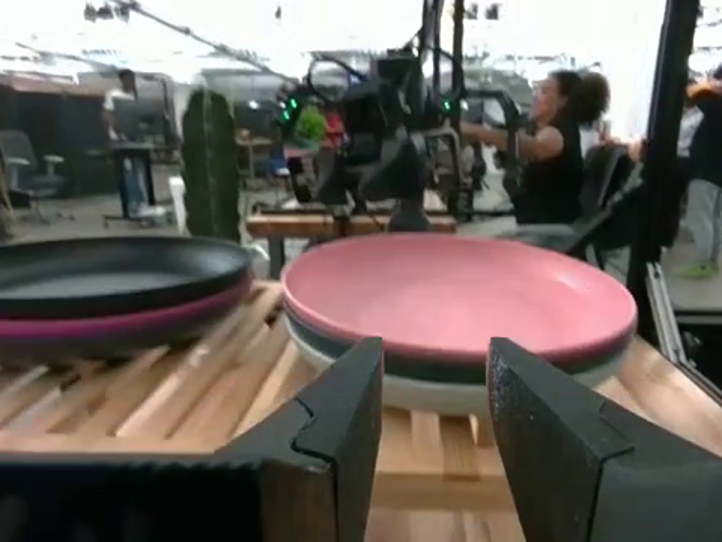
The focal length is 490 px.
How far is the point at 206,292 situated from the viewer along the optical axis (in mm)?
286

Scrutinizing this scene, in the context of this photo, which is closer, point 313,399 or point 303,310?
point 313,399

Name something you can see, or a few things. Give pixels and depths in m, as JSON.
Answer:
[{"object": "person", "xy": [552, 170], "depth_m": 2.122}]

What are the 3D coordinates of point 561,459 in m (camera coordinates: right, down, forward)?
(0.029, 0.027, 0.067)

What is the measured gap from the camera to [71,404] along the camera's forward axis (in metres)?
0.242

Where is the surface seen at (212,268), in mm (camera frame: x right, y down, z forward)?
(-112, -2, 381)

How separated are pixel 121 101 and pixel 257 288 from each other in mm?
5364

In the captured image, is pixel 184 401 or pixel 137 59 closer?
pixel 184 401

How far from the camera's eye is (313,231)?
183.1 cm

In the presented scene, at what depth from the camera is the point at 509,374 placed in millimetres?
86

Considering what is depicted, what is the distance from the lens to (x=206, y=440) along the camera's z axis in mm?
213

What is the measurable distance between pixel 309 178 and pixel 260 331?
0.732 ft

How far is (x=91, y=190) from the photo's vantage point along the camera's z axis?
199.65 inches

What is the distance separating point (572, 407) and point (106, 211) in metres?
5.715

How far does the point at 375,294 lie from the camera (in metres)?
0.331

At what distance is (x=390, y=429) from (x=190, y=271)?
0.237 metres

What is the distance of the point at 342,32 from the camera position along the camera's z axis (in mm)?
4794

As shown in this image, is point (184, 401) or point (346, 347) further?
point (184, 401)
